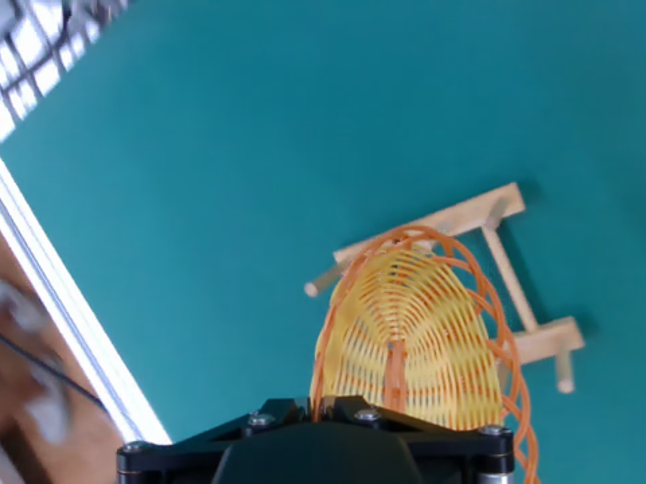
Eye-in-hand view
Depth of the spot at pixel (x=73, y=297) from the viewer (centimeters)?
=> Roughly 65.1 centimeters.
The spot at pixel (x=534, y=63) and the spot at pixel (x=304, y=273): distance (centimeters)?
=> I get 25.2 centimeters.
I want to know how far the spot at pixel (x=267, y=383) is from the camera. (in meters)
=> Roughly 0.581 meters from the viewpoint.
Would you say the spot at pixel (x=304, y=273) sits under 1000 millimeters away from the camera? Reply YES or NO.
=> YES
